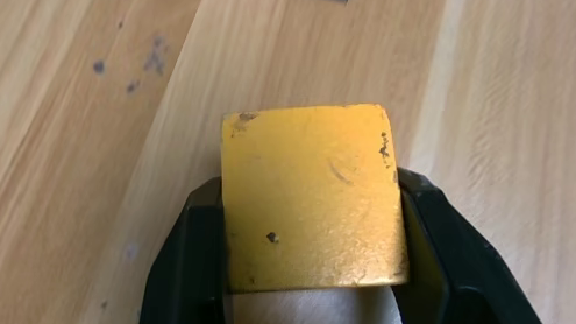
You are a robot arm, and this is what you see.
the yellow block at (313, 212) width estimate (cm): 3.9
